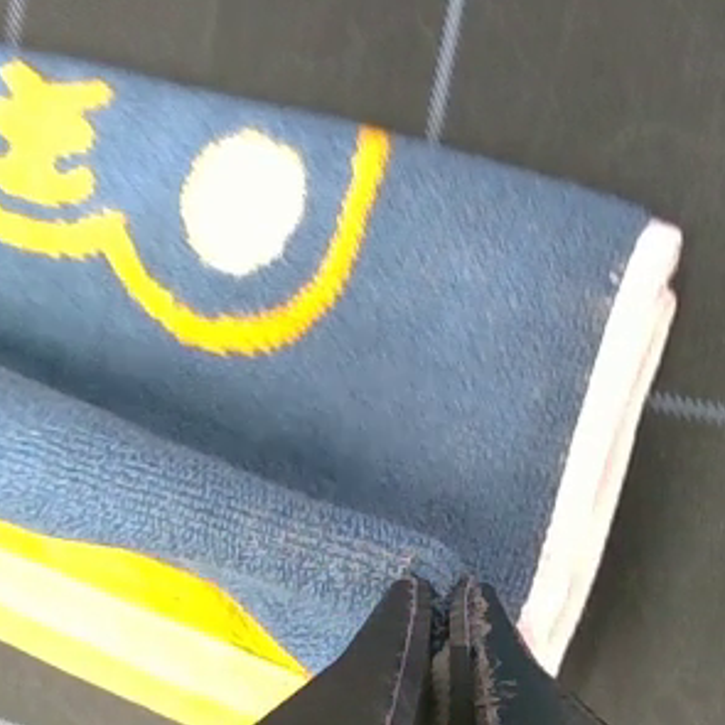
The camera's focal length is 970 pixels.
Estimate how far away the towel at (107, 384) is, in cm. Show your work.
True size ≈ 10.5 cm
Endpoints: (58, 566), (188, 89)
Size in the image = sqrt((188 - 58)^2 + (566 - 89)^2) = 494 px
Depth = focal length * true size / size in the image = 970 * 10.5 / 494 = 20.6 cm
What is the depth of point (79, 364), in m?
0.208
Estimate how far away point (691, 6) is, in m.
0.183
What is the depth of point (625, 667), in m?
0.196
